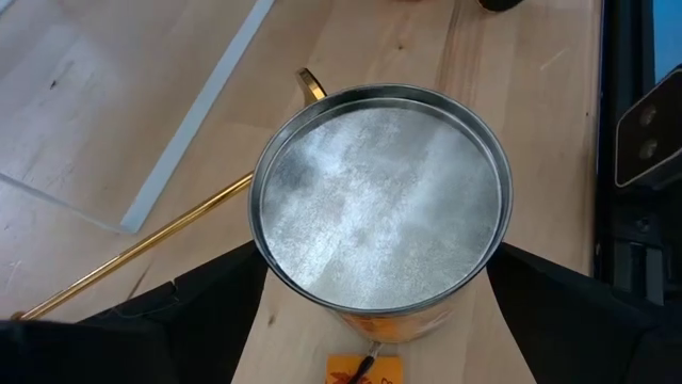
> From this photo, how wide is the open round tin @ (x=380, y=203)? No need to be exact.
7 cm
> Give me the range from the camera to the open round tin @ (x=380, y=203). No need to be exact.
10 cm
